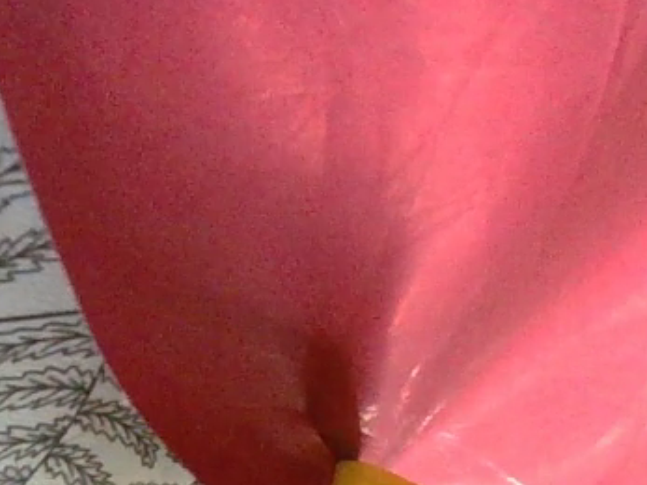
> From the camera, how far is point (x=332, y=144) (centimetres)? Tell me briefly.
From the lens, point (x=332, y=144) is about 6.3 centimetres away.
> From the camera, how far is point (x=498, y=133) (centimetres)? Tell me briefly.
From the lens, point (x=498, y=133) is about 7.2 centimetres away.
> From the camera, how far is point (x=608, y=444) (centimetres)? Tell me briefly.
From the lens, point (x=608, y=444) is about 12.4 centimetres away.
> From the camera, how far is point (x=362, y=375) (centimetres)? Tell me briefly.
From the lens, point (x=362, y=375) is about 7.9 centimetres away.
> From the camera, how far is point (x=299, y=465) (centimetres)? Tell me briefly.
From the lens, point (x=299, y=465) is about 7.9 centimetres away.
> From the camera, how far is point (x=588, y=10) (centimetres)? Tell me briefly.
From the lens, point (x=588, y=10) is about 6.9 centimetres away.
